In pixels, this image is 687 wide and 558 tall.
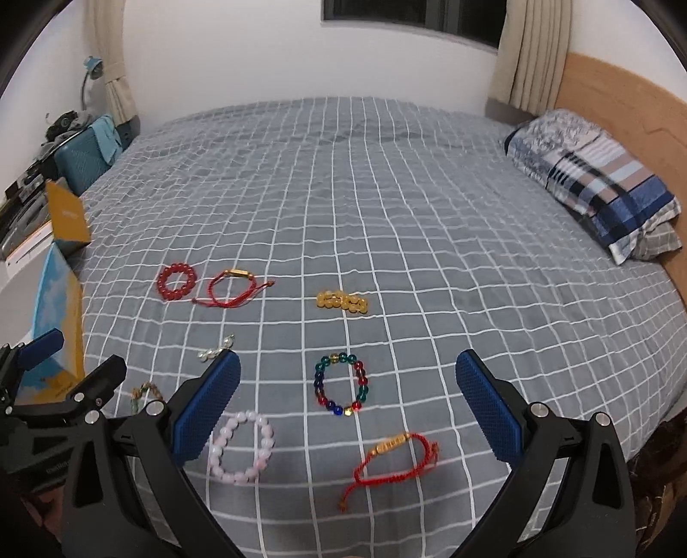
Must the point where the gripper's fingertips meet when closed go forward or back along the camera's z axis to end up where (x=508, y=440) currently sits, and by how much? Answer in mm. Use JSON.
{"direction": "back", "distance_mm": 70}

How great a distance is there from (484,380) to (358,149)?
757 mm

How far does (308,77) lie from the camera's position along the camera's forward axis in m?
0.859

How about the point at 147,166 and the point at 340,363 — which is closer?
the point at 340,363

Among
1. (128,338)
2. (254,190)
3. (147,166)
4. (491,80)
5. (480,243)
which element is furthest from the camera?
(491,80)

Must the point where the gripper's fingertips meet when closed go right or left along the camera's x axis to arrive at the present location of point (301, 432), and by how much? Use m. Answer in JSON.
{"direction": "left", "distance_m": 0.047}

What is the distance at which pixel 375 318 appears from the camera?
31.0 centimetres

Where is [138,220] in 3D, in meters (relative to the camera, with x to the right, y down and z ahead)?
(-0.489, -0.137, 0.453)

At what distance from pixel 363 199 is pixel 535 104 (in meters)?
1.033

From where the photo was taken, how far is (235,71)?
0.787 metres

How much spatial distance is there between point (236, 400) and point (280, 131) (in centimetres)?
84.8

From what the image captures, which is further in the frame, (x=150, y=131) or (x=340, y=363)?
(x=150, y=131)

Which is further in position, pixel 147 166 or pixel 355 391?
pixel 147 166

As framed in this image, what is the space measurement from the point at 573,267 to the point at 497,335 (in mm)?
267

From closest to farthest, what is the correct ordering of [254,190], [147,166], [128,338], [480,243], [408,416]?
[408,416], [128,338], [480,243], [254,190], [147,166]

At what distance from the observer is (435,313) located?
317mm

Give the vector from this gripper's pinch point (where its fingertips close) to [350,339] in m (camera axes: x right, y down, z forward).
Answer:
(-0.002, 0.030, 0.161)

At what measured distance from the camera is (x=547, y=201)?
0.570m

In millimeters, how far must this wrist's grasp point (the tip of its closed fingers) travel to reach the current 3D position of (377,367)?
152

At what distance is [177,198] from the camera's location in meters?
0.518

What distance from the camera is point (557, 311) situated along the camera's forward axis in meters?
0.313

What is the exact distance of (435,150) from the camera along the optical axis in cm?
73.7

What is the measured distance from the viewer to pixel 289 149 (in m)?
0.699

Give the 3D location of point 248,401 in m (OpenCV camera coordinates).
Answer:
(-0.103, 0.123, 0.234)

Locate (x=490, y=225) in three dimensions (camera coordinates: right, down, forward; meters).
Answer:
(0.266, -0.103, 0.451)

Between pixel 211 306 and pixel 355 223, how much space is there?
0.863 feet

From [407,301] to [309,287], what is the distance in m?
0.126
